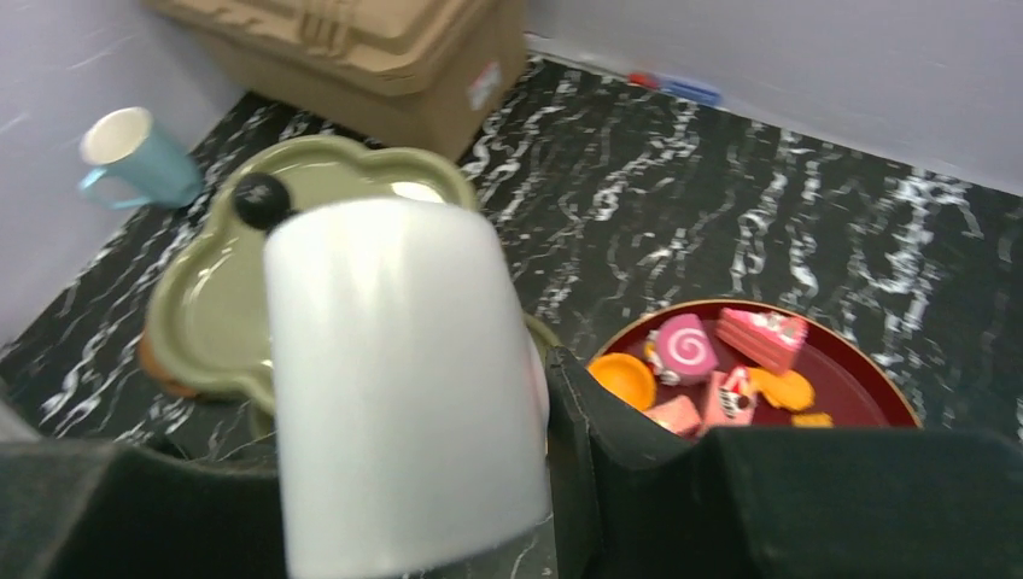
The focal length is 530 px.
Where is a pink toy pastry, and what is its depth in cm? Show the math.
Position in the image: (765, 334)
Edge pixels: (721, 312), (798, 351)
Apparent size = √((798 − 721)² + (351 − 312)²) = 86 px
Actual size ≈ 7.2 cm
Depth = focal length × actual size / apparent size = 530 × 7.2 / 86 = 44.4 cm
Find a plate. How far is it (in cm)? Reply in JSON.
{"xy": [861, 398], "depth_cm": 46.2}
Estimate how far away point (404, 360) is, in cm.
8.1
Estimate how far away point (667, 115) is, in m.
0.634
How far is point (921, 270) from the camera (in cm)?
50.7
